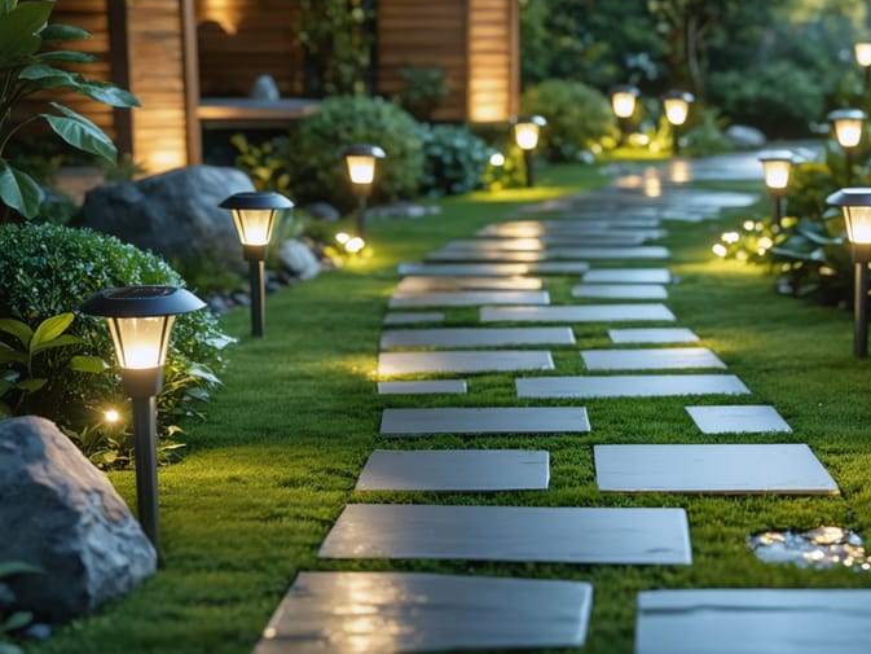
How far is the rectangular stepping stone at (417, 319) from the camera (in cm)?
782.0
